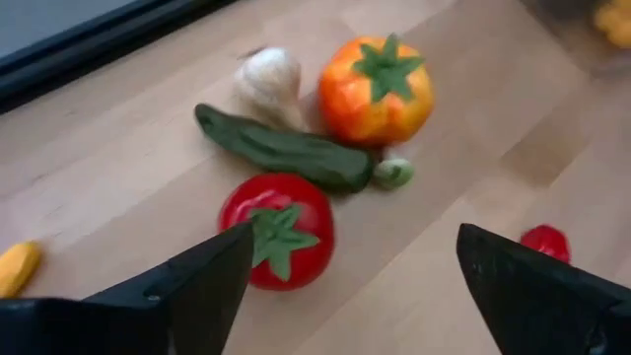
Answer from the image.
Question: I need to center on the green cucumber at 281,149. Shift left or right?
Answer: left

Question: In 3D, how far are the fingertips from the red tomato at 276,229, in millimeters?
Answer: 63 millimeters

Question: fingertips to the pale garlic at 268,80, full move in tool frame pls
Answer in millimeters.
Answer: 43 millimeters to the left, then 46 millimeters up, then 120 millimeters forward

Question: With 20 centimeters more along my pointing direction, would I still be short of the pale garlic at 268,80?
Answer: nope

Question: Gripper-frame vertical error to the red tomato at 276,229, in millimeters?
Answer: 24 millimeters down

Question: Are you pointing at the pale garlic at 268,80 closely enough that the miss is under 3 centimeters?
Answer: nope

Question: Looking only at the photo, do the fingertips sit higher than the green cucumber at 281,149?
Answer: nope

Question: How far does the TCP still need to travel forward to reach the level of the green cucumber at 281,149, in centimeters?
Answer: 10.5 centimeters

